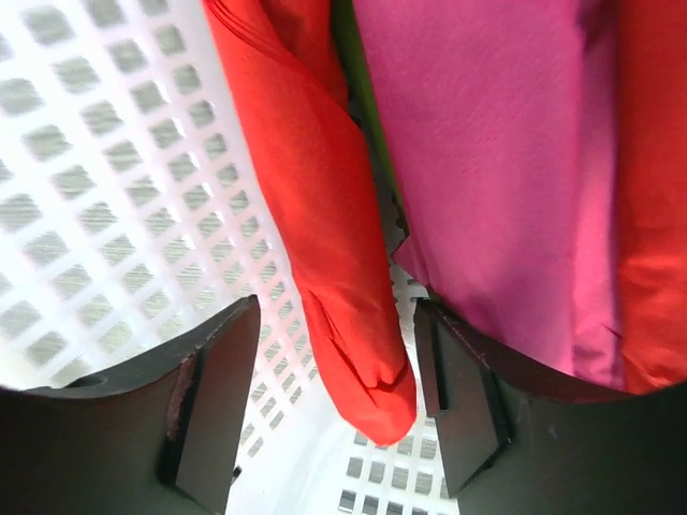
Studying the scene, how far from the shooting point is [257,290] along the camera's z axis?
16.0 centimetres

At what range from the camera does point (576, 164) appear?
9.2 centimetres

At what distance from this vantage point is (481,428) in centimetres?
8.1

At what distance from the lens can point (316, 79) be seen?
0.096 m

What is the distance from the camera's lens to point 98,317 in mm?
115

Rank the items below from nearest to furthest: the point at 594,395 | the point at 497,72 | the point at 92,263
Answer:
the point at 594,395 < the point at 497,72 < the point at 92,263

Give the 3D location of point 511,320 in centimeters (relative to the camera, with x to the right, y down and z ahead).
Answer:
(4.6, 1.8, 11.6)

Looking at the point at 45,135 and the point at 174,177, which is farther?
the point at 174,177

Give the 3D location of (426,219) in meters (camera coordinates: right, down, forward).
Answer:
(0.021, -0.010, 0.111)

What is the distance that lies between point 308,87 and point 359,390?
0.312ft

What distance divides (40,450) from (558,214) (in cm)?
10.4

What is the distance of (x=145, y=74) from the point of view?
0.366 feet

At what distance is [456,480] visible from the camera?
9.9 centimetres

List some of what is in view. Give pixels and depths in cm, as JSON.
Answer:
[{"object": "pink roll", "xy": [494, 160], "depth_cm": 9.5}, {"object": "paper napkin", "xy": [322, 216], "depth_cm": 11.0}]

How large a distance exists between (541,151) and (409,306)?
0.291 ft

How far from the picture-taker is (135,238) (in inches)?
4.68

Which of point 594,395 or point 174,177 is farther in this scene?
point 174,177

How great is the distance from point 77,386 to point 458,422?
0.257 feet
